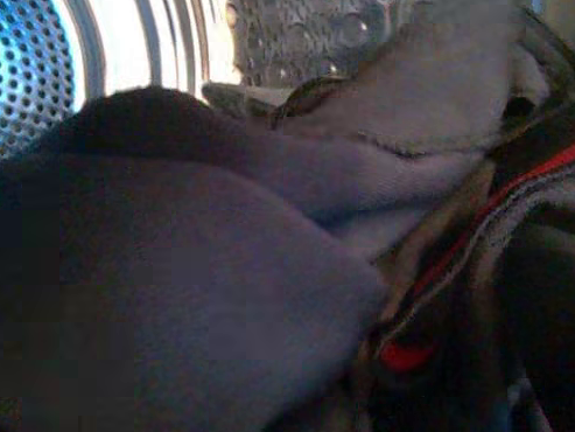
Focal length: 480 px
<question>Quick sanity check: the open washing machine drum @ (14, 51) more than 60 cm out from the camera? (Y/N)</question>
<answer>N</answer>
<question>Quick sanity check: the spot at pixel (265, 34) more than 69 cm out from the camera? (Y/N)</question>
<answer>N</answer>
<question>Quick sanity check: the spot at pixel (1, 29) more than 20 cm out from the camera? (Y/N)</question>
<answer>Y</answer>
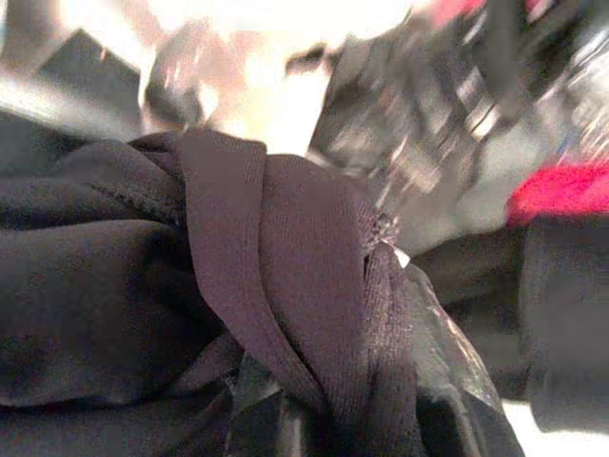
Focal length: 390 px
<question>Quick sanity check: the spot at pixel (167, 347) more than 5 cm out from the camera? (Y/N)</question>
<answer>Y</answer>
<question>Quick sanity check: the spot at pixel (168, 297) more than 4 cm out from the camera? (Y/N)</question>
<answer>Y</answer>
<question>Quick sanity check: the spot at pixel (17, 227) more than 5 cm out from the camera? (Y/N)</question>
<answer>Y</answer>
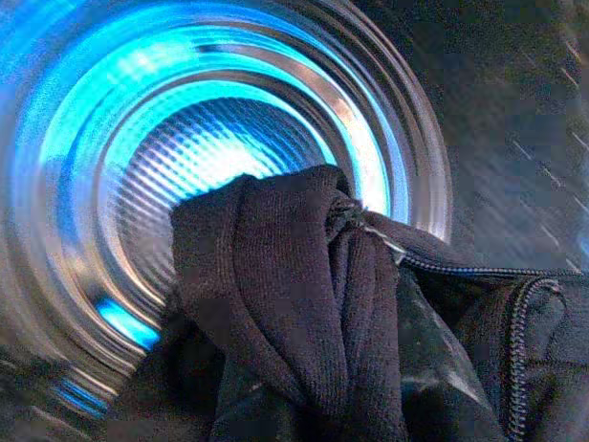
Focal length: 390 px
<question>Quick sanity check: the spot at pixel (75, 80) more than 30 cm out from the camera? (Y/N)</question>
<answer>Y</answer>
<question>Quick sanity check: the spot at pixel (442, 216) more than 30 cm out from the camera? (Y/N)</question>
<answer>Y</answer>
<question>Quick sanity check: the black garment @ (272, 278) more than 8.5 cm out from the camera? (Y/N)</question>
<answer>N</answer>
